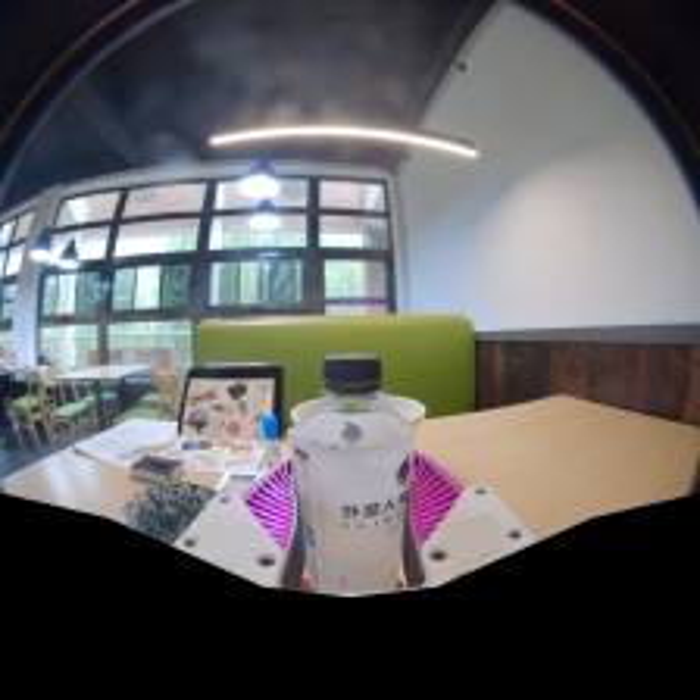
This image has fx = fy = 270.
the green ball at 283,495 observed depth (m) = green ball not visible
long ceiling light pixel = 345,132
